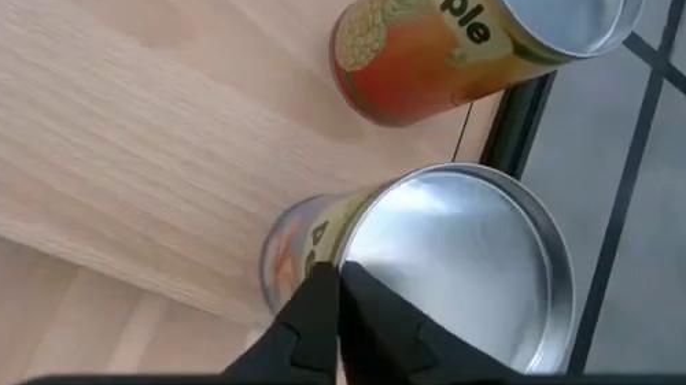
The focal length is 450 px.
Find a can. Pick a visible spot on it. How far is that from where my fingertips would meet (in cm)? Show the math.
Where the fingertips would meet: pixel (334, 292), depth: about 10.9 cm
Can: pixel (445, 34), depth: about 14.7 cm
Forward = object depth - fingertip depth = 14.7 - 10.9 = 3.8 cm
Right of the fingertips: about 4.0 cm
Down from the fingertips: about -7.8 cm
Straight-line distance = sqrt(forward^2 + right^2 + down^2) = sqrt(3.8^2 + 4.0^2 + (-7.8)^2) = 9.6 cm
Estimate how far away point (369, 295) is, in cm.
9.0
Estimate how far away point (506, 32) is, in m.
0.131
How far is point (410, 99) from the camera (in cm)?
18.8
